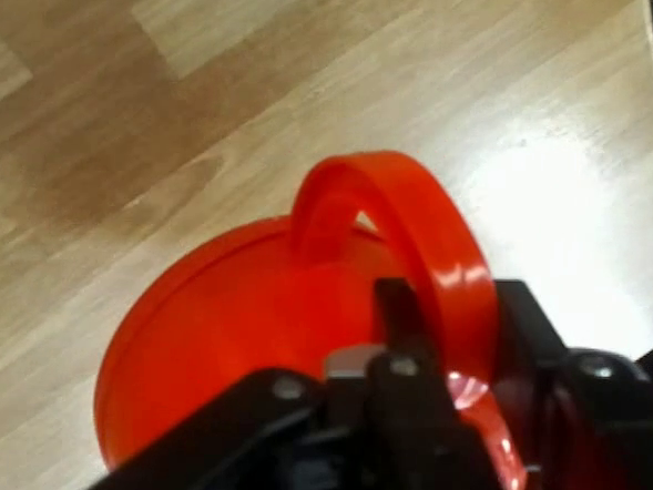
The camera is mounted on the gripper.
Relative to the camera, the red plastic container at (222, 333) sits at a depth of 0.186 m.
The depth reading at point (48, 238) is 0.276 m.
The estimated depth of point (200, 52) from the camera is 0.259 m.
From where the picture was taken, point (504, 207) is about 0.359 m away.
